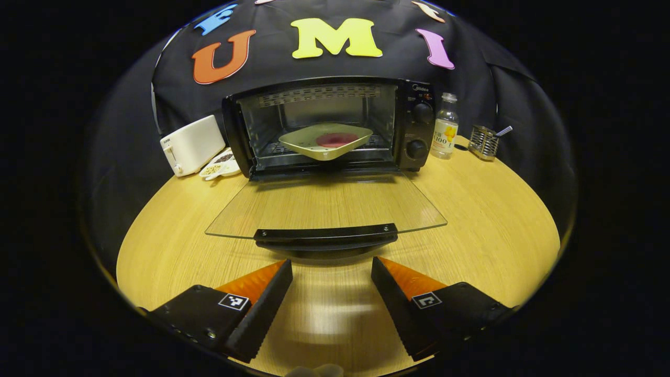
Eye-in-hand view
camera distance difference the point at (405,173) vs the point at (424,285) ... 8.1 inches
camera range to the point at (287,145) ... 10.1 inches
measured distance the point at (405,173) to the point at (206,192) ... 16.2 inches
the point at (450,207) depth ... 8.3 inches
